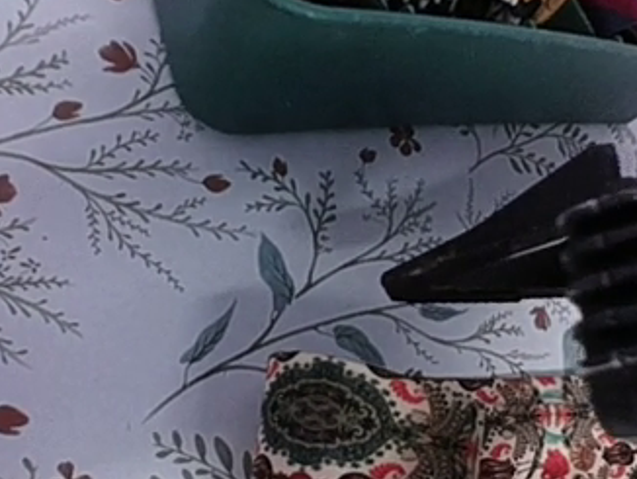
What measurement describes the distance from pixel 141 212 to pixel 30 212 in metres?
0.039

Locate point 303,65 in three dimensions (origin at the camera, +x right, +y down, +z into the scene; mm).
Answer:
(-5, -55, 209)

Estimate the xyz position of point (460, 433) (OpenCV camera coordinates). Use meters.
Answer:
(0.040, 0.055, 0.182)

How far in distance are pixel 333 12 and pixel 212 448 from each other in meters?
0.137

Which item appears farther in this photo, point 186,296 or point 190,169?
point 190,169

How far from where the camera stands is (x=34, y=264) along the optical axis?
0.663 ft

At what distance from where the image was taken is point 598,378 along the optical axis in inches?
2.86

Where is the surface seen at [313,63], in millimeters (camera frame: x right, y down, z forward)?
(-2, -56, 209)

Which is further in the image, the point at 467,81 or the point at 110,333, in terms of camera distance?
the point at 467,81

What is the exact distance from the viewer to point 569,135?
1.142ft

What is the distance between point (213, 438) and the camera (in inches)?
8.03

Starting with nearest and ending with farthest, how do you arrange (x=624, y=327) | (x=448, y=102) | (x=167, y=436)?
1. (x=624, y=327)
2. (x=167, y=436)
3. (x=448, y=102)

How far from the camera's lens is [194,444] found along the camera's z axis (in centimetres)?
20.1

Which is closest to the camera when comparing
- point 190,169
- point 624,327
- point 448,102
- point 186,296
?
point 624,327

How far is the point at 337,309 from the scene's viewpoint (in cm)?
24.3

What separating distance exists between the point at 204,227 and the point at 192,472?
0.084m

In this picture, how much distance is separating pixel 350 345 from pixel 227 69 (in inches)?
4.16

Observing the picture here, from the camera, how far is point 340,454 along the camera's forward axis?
0.555 ft

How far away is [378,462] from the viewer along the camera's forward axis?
0.560 feet

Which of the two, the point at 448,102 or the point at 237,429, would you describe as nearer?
the point at 237,429

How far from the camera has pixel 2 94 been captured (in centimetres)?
22.0

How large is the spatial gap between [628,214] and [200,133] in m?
0.193

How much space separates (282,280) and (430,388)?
0.251 ft
